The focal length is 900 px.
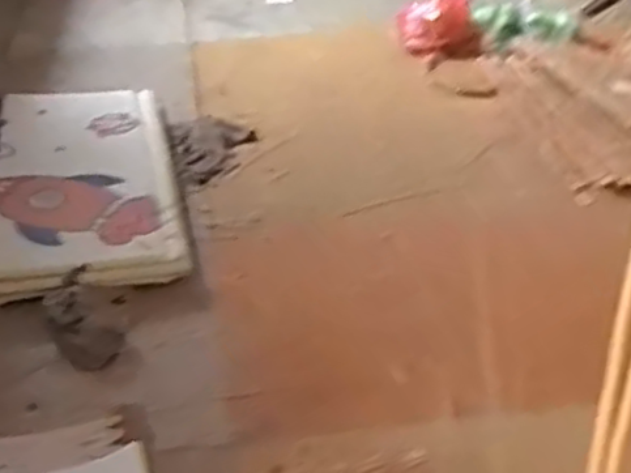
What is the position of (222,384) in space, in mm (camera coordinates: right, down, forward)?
(-145, 231, 1400)

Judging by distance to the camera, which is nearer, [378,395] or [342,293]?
[378,395]

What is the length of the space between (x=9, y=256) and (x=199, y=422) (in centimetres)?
47.1

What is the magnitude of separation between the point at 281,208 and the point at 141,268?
0.39 metres

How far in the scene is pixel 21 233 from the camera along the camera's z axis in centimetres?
158.9

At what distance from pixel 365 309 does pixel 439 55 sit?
1079 mm

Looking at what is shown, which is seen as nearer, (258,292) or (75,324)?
(75,324)

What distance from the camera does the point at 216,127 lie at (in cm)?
205.5

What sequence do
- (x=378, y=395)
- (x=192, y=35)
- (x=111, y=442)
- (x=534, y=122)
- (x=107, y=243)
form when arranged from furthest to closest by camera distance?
(x=192, y=35) > (x=534, y=122) > (x=107, y=243) > (x=378, y=395) > (x=111, y=442)

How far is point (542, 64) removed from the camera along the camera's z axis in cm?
218.9

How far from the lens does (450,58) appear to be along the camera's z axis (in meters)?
2.40

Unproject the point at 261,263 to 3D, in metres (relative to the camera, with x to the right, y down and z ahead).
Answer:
(-0.100, 0.050, 1.685)

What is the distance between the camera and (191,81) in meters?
2.37

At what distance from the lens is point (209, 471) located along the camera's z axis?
1204 mm

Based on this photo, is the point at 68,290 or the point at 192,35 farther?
the point at 192,35

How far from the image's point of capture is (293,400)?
1361mm

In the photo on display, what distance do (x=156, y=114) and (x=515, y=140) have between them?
813 millimetres

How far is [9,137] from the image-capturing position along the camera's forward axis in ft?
6.19

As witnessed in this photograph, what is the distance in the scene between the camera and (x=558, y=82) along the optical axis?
2.15 metres

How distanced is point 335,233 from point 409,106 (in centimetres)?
62.2

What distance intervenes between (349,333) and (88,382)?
428 millimetres

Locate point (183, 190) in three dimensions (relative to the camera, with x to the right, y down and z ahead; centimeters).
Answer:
(-27.2, -9.6, 185.0)

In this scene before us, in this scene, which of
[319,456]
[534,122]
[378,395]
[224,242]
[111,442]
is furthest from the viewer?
[534,122]
